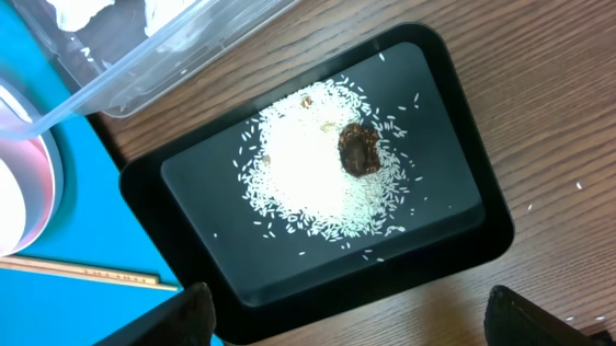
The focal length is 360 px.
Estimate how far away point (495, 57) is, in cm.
26.9
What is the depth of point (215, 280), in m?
0.34
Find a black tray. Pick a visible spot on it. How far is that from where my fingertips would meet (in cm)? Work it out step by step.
Where the fingertips would meet: pixel (346, 304), depth ≈ 9.5 cm
Black tray: pixel (278, 290), depth ≈ 34.6 cm
Forward = object depth - fingertip depth = 34.6 - 9.5 = 25.1 cm
Right of the fingertips ≈ -6.7 cm
Down from the fingertips ≈ 7.9 cm
Distance = √(forward² + right² + down²) = √(25.1² + (-6.7)² + 7.9²) = 27.2 cm
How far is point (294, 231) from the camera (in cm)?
32.4
